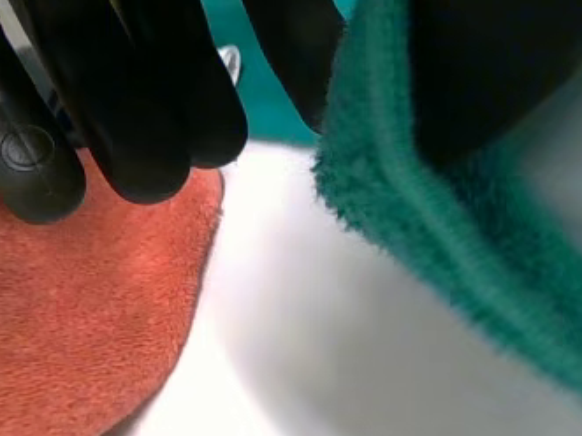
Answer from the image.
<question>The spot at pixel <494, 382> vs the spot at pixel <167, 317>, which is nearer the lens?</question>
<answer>The spot at pixel <494, 382> is nearer.</answer>
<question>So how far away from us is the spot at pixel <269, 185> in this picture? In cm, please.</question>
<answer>I'd say 29.2 cm.</answer>
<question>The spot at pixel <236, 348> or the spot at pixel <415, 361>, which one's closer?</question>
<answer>The spot at pixel <415, 361> is the nearer one.</answer>
